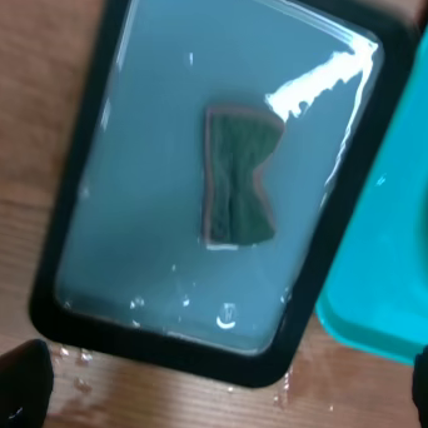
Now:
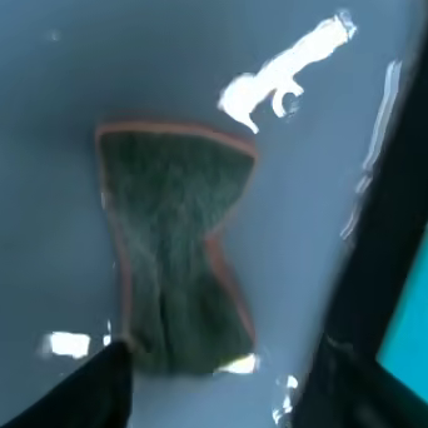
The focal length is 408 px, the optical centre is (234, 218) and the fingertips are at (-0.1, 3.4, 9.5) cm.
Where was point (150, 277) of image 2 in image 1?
[225, 188]
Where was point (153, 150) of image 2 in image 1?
[234, 121]
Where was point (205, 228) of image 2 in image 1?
[256, 164]
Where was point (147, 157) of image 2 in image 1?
[232, 125]
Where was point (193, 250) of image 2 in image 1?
[248, 176]
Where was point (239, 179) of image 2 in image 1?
[275, 141]
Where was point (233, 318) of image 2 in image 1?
[264, 218]
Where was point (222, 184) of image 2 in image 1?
[266, 142]
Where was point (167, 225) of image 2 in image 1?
[237, 160]
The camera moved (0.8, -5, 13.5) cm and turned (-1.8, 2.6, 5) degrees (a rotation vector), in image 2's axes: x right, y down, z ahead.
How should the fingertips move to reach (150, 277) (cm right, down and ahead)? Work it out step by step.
In image 1: (225, 188)
Lens distortion: small
With the camera's turn undone = (225, 188) rotated by (1.8, -2.6, -5) degrees = (203, 177)
Shift in y = 177 - 277 = -100 px
Pixels from centre = 177 - 218 = -41 px
Depth = (focal length * move down - pixels from centre * move ahead) / shift = (408 * (-5) - (-41) * 13.5) / (-100) = (-2040 - (-553.5)) / (-100) = -1486.5 / (-100) = 14.9 cm
Right of the camera = (x - centre x) * depth / focal length = (150 - 234) * 14.9 / 408 = -3.1 cm
Down from the camera = (y - centre y) * depth / focal length = (277 - 218) * 14.9 / 408 = 2.2 cm
From the fingertips = (right, down, depth) - fingertips = (-3.1, 2.2, 14.9) - (-0.1, 3.4, 9.5) = (-3.0, -1.2, 5.4) cm
Is that point where the fingertips would close? no
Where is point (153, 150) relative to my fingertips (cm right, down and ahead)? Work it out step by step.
In image 1: (234, 121)
Lens distortion: small
With the camera's turn undone = (234, 121) rotated by (1.8, -2.6, -5) degrees = (206, 108)
Shift in x = 206 - 153 = 53 px
Pixels from centre = 206 - 234 = -28 px
Depth = (focal length * move right - pixels from centre * move ahead) / shift = (408 * 0.8 - (-28) * 13.5) / 53 = (326.4 - (-378)) / 53 = 704.4 / 53 = 13.3 cm
Right of the camera = (x - centre x) * depth / focal length = (153 - 234) * 13.3 / 408 = -2.6 cm
Down from the camera = (y - centre y) * depth / focal length = (150 - 218) * 13.3 / 408 = -2.2 cm
From the fingertips = (right, down, depth) - fingertips = (-2.6, -2.2, 13.3) - (-0.1, 3.4, 9.5) = (-2.5, -5.6, 3.8) cm
Is that point where the fingertips would close? no
